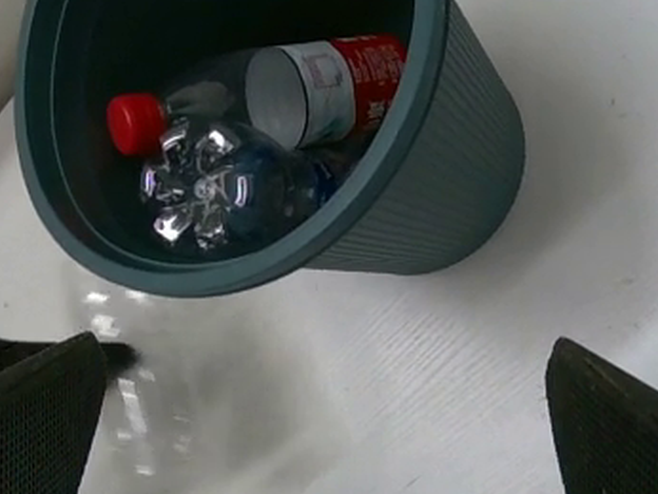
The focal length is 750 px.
[request] Guess how far point (x=221, y=19) is from the lens. Give it in centimetres. Reply in plain English.
[reply] It's roughly 44.6cm from the lens.
[request] Is point (x=560, y=111) at less than 90cm from the camera?
[reply] Yes.
[request] Distance, point (x=166, y=314) to point (x=560, y=111)? Give it in centimetres. Reply in plain English.
[reply] I get 35.5cm.
[request] Any idea how far point (x=282, y=285) is from point (x=320, y=464)? Give it in centimetres. Reply in plain English.
[reply] Roughly 13.8cm in a straight line.
[request] Give me the depth of point (x=166, y=314). Give it in centimetres. Reply in plain English.
[reply] Roughly 63.2cm from the viewpoint.
[request] Is point (x=225, y=413) farther from the camera than point (x=33, y=4), or is it the other way around? Reply in plain English.
[reply] point (x=225, y=413)
